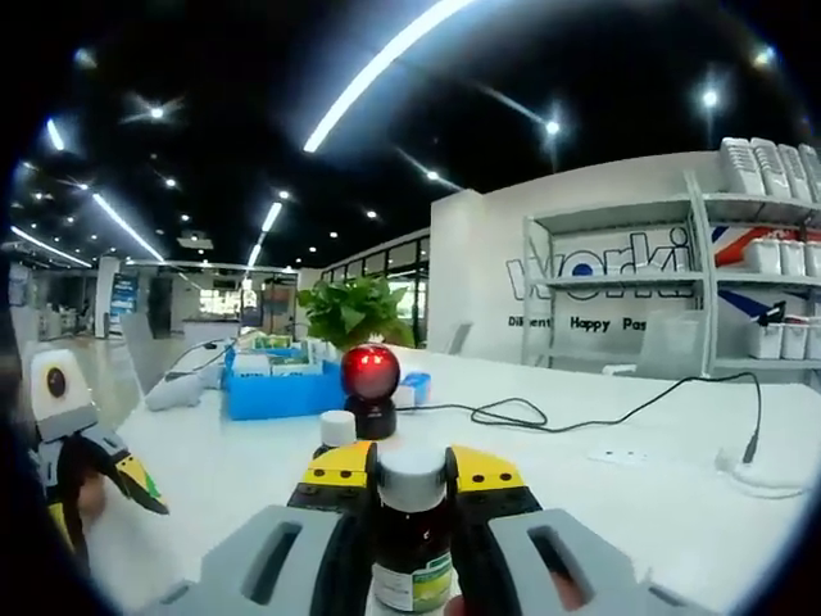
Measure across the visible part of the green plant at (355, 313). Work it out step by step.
Real size ≈ 26.1 cm
Opposite edges: (308, 316), (396, 311)
Size in the image = √((396 - 308)² + (316 - 311)²) = 88 px
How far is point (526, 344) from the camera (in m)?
2.007
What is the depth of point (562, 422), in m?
0.401
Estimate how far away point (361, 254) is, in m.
5.855
